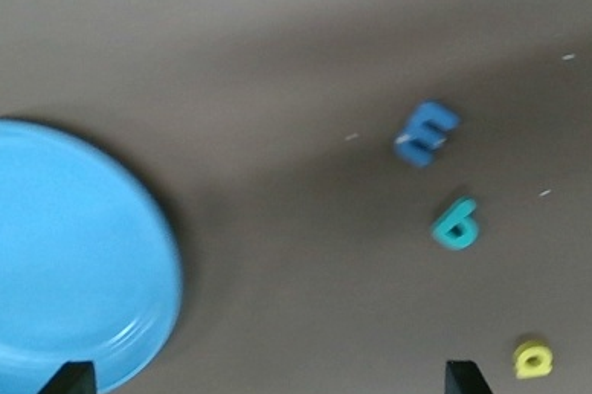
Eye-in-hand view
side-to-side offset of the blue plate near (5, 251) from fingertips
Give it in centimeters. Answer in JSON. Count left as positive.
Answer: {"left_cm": 18.3}
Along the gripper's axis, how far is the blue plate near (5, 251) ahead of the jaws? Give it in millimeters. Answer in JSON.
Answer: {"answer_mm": 207}
